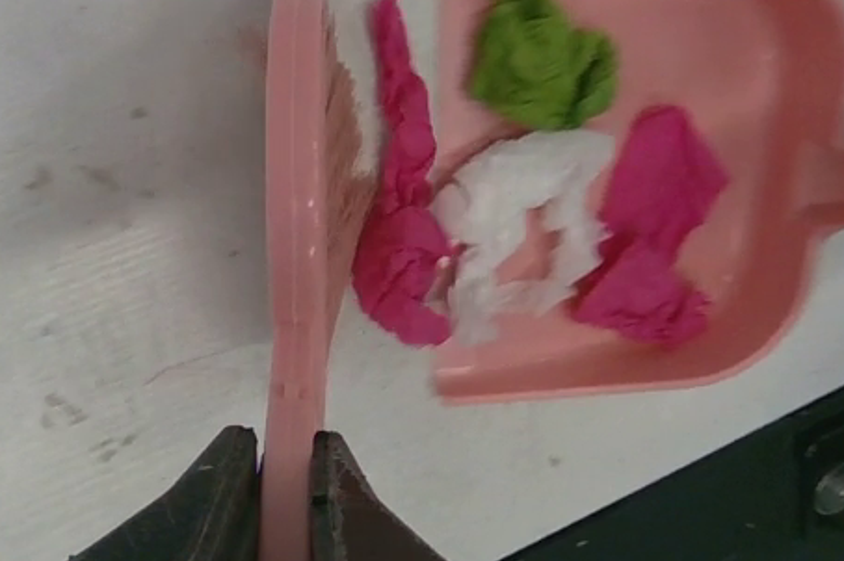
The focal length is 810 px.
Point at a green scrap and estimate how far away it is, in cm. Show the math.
Position in the image: (541, 60)
Endpoints: (502, 118), (572, 20)
Span in pixels = sqrt((572 - 502)**2 + (118 - 20)**2) = 120 px
Actual span ~ 3.6 cm
Depth = focal length * actual span / span in pixels = 810 * 3.6 / 120 = 24.3 cm
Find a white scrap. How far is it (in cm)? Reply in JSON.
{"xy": [515, 205], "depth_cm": 26.2}
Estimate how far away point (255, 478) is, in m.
0.122
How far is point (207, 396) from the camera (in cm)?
26.6
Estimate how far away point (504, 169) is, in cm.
25.6
